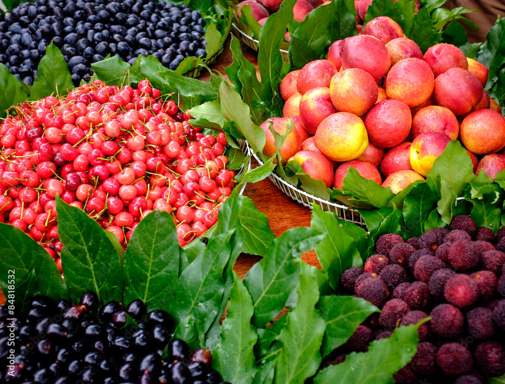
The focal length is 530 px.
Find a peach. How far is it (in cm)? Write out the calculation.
Position in the image: (342, 136)
Opposite edges: (315, 136), (367, 137)
Size in pixels = sqrt((367 - 315)**2 + (137 - 136)**2) = 52 px
Actual size ~ 6.0 cm
Depth = focal length * actual size / size in pixels = 530 * 6.0 / 52 = 61.2 cm
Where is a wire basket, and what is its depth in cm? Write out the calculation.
Position in the image: (311, 198)
Opposite edges: (249, 153), (364, 224)
Size in pixels = sqrt((364 - 249)**2 + (224 - 153)**2) = 135 px
Actual size ~ 15.9 cm
Depth = focal length * actual size / size in pixels = 530 * 15.9 / 135 = 62.4 cm
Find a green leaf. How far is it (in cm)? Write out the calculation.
Position in the image: (87, 256)
Opposite edges: (58, 196), (107, 301)
Size in pixels = sqrt((107 - 58)**2 + (301 - 196)**2) = 116 px
Actual size ~ 10.6 cm
Depth = focal length * actual size / size in pixels = 530 * 10.6 / 116 = 48.4 cm
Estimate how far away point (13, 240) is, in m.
0.479
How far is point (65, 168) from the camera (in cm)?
60.9
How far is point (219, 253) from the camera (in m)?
0.472
